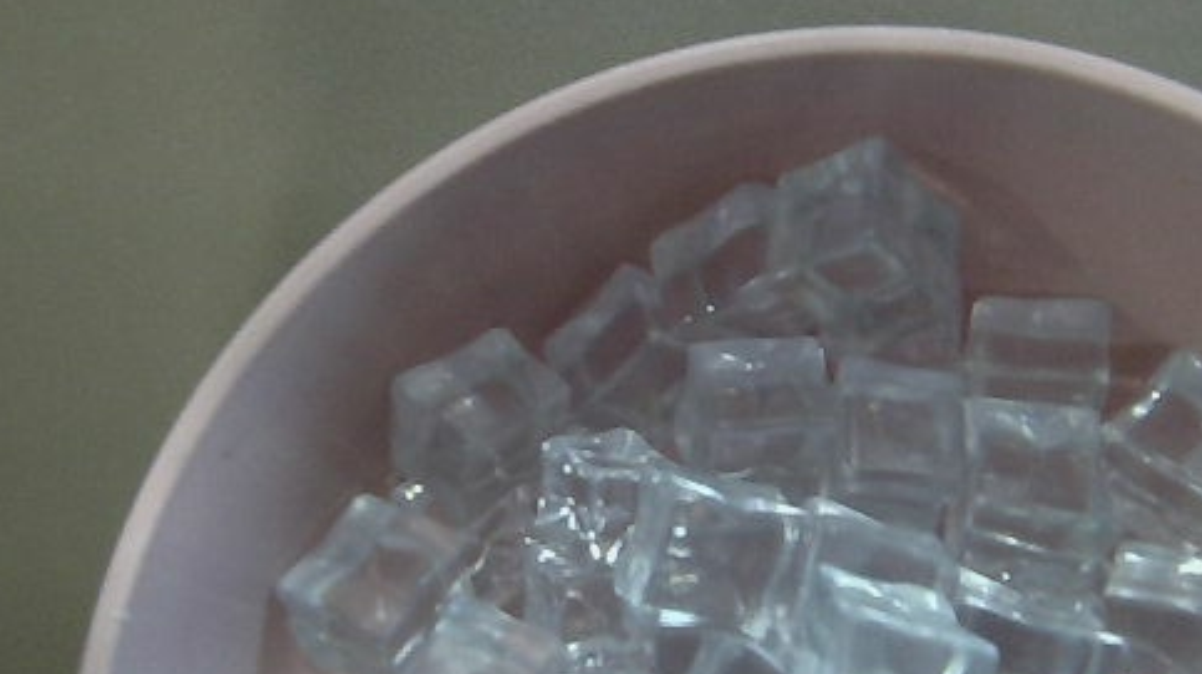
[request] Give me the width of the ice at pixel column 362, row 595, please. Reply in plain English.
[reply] The ice at pixel column 362, row 595: about 2.9 centimetres.
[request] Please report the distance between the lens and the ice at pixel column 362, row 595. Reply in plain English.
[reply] Its depth is about 18.7 centimetres.
